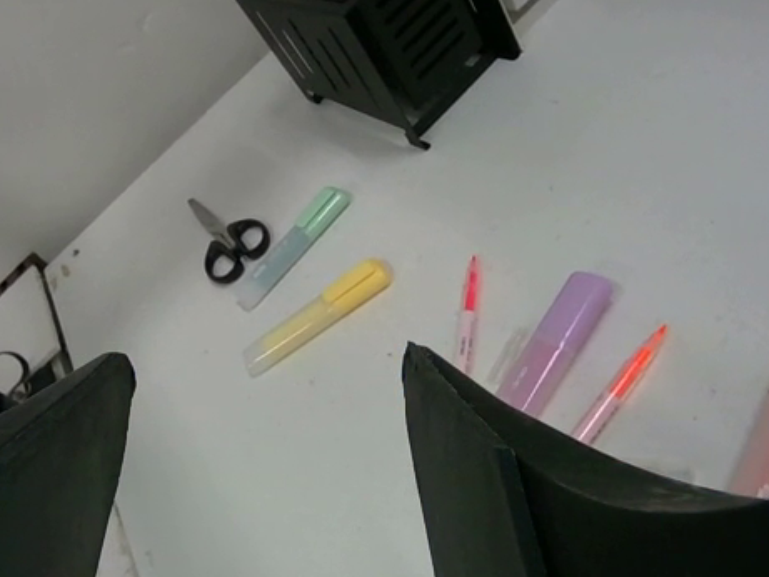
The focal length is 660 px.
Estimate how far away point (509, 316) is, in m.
0.377
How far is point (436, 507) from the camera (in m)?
0.117
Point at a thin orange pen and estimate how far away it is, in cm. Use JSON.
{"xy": [589, 427], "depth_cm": 31.2}
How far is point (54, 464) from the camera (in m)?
0.100
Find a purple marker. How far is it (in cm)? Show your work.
Location: (571, 322)
Opposite edges: (538, 329), (577, 354)
Apparent span = sqrt((577 - 538)^2 + (354 - 329)^2) = 46 px
True span ≈ 2.3 cm
Distance from the camera = focal length * true span / apparent span = 660 * 2.3 / 46 = 33.0 cm
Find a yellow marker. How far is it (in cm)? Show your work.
Location: (371, 277)
Opposite edges: (246, 365), (388, 265)
Apparent span = sqrt((388 - 246)^2 + (365 - 265)^2) = 174 px
True span ≈ 12.1 cm
Distance from the camera = focal length * true span / apparent span = 660 * 12.1 / 174 = 45.9 cm
